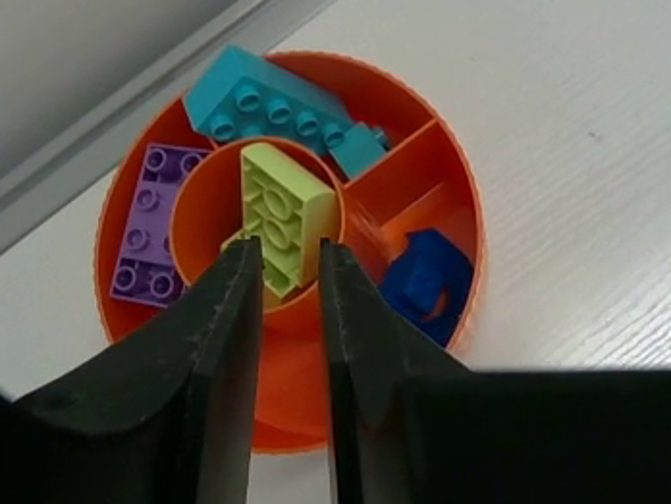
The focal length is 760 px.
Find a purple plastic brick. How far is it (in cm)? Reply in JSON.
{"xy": [145, 277], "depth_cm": 29.3}
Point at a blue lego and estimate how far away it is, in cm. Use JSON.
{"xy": [432, 269], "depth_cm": 30.1}
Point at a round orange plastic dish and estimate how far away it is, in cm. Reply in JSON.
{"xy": [419, 186], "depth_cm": 32.2}
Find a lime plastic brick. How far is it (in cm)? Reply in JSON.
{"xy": [286, 201], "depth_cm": 25.3}
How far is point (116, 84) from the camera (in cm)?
45.1
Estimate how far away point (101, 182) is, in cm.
41.3
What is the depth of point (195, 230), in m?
0.274
